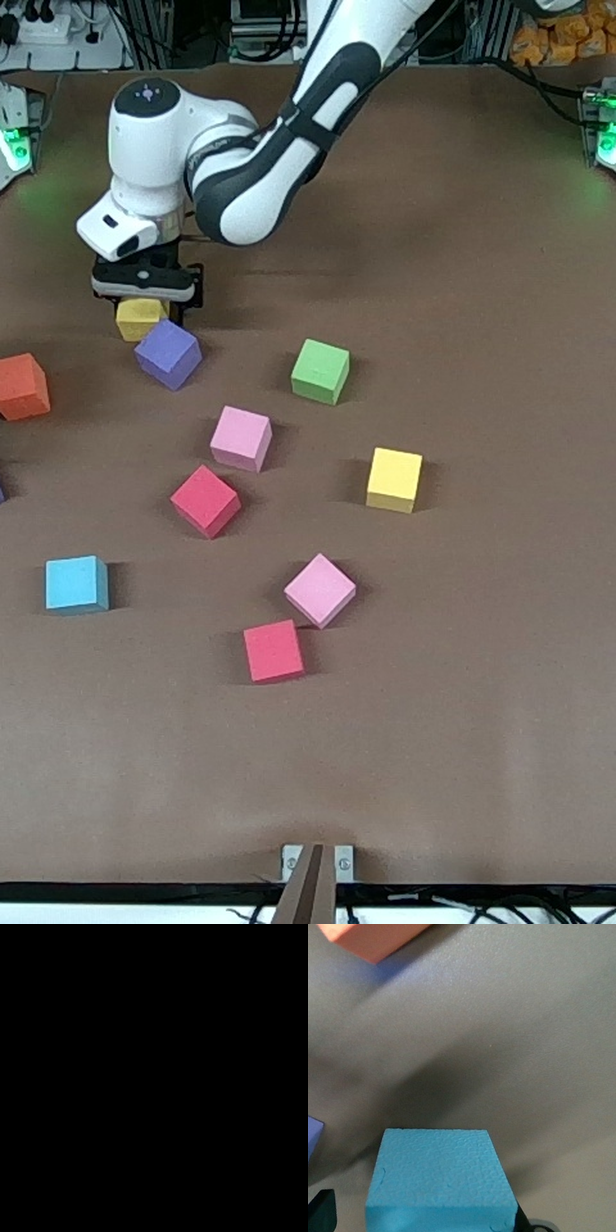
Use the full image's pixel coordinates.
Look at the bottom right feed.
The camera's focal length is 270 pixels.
Centering the tool tip on the blue foam cube seen at (436,1198) calls for a sideways translation of 11 mm right.
